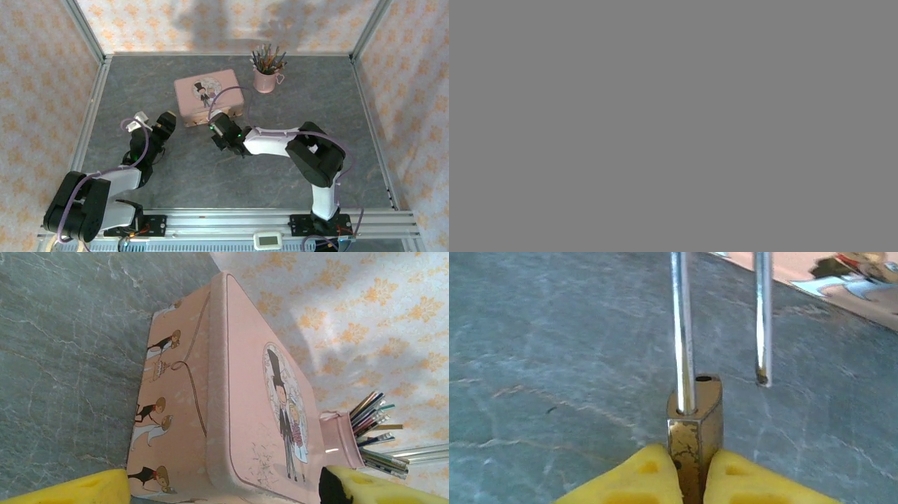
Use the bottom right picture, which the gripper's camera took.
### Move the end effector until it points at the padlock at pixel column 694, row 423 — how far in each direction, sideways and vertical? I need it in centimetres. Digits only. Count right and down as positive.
[-0.1, -1.9]

